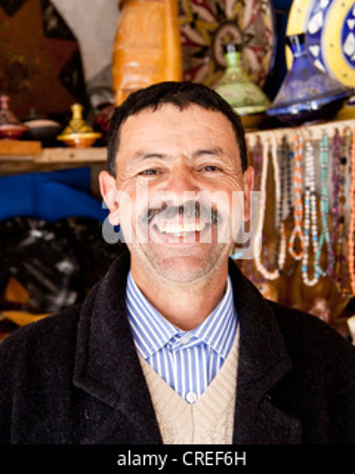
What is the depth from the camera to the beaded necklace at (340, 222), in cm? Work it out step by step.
Edges: (337, 130), (342, 293)
Real size across the view ≈ 37.5 cm
Apparent size = √((342 - 337)² + (293 - 130)²) = 163 px
Focal length ≈ 810 px
Distance = focal length × real size / apparent size = 810 × 37.5 / 163 = 186.3 cm
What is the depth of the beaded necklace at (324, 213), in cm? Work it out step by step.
Edges: (323, 134), (323, 276)
Real size across the view ≈ 32.1 cm
Apparent size = 276 - 134 = 142 px
Distance = focal length × real size / apparent size = 810 × 32.1 / 142 = 183.1 cm
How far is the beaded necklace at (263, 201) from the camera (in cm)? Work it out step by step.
Edges: (266, 139), (265, 279)
Real size across the view ≈ 34.1 cm
Apparent size = √((266 - 265)² + (279 - 139)²) = 140 px
Distance = focal length × real size / apparent size = 810 × 34.1 / 140 = 197.3 cm
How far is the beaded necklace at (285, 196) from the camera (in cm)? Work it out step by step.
Edges: (285, 137), (284, 269)
Real size across the view ≈ 31.9 cm
Apparent size = √((285 - 284)² + (269 - 137)²) = 132 px
Distance = focal length × real size / apparent size = 810 × 31.9 / 132 = 195.8 cm
